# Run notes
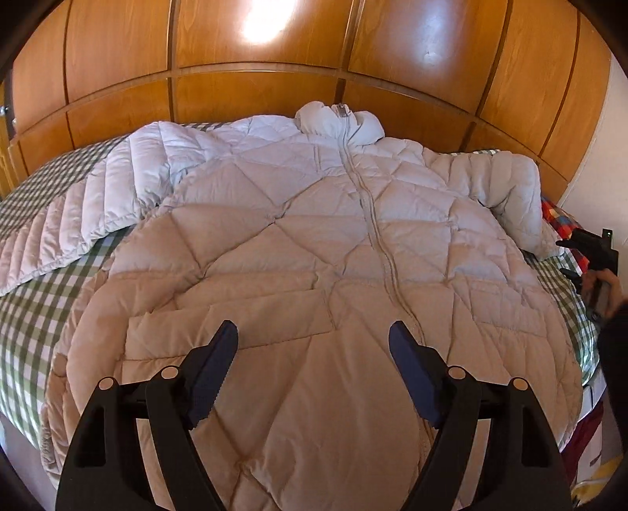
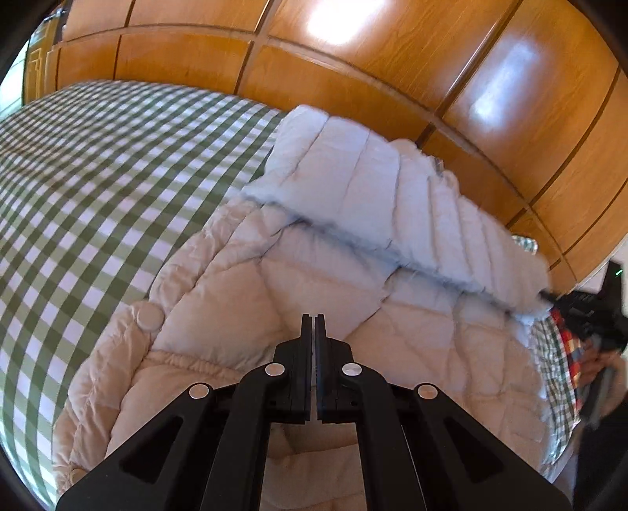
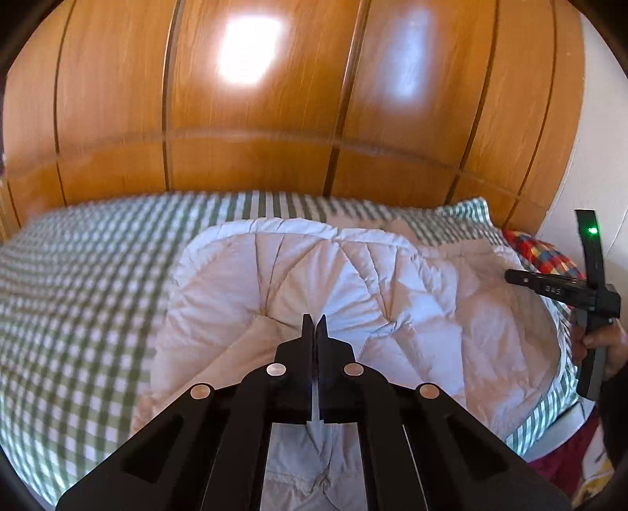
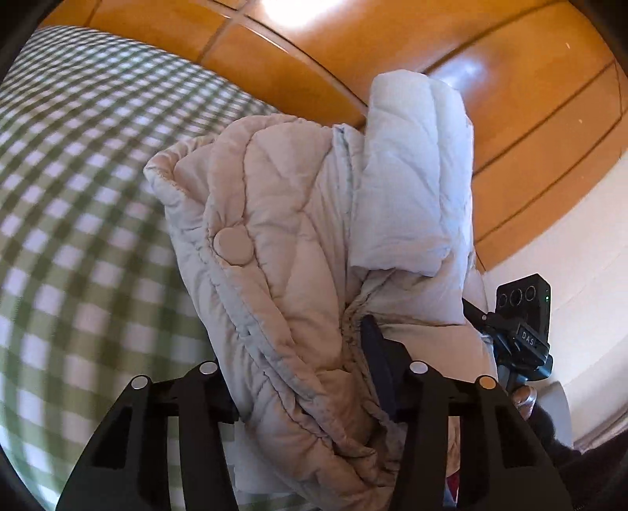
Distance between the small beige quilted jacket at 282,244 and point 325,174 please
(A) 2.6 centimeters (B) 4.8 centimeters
(B)

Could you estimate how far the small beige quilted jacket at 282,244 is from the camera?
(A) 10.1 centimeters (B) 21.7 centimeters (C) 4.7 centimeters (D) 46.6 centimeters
(A)

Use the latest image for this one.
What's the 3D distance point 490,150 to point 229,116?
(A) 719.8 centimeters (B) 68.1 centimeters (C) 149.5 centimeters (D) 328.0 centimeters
(B)

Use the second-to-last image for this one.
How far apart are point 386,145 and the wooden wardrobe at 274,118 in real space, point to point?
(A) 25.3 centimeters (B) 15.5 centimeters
(A)

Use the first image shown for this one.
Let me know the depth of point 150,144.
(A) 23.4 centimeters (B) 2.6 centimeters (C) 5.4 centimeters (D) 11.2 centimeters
(A)

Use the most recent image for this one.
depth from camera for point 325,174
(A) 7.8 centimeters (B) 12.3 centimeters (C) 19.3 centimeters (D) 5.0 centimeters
(B)

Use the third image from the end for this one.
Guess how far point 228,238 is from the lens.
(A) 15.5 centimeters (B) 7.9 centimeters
(A)

